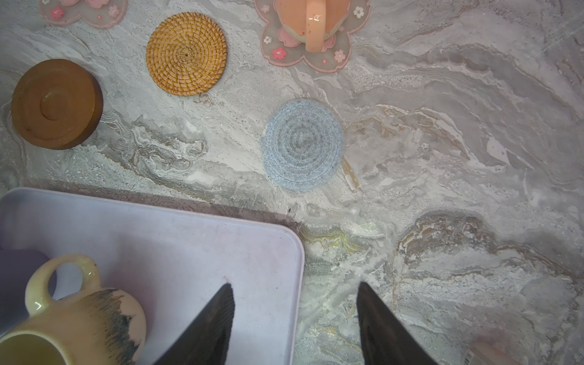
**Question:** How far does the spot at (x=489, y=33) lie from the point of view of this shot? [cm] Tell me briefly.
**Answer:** The spot at (x=489, y=33) sits about 27.1 centimeters away.

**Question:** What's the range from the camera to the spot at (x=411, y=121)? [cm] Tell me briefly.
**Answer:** I'd estimate 26.3 centimeters.

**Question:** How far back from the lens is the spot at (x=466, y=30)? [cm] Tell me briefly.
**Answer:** Roughly 27.2 centimeters from the viewpoint.

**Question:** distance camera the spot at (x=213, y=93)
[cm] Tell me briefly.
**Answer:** It's roughly 27.1 centimeters from the lens.

